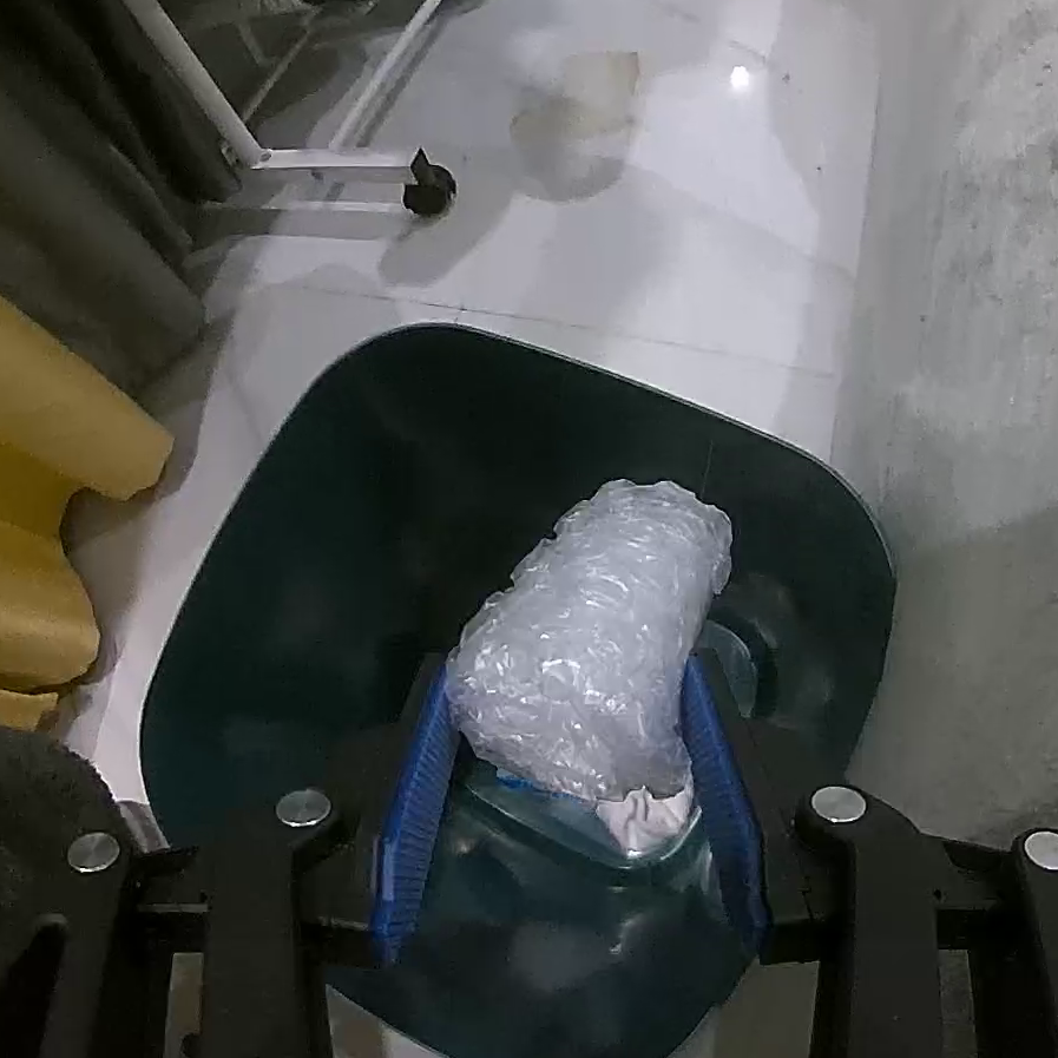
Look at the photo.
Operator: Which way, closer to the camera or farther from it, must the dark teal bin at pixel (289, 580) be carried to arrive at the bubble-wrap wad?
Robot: closer
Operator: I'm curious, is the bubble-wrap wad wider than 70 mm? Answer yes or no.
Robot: No.
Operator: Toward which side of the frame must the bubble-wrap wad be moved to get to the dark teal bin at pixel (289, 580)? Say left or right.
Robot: left
